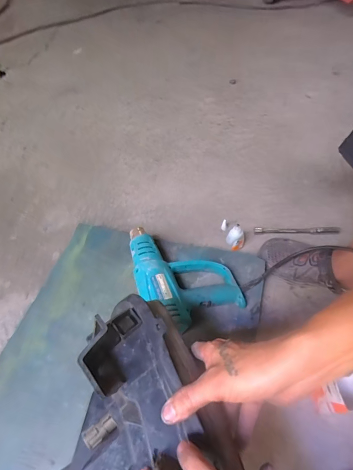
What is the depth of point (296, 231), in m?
0.71
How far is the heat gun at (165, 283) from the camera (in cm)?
60.8
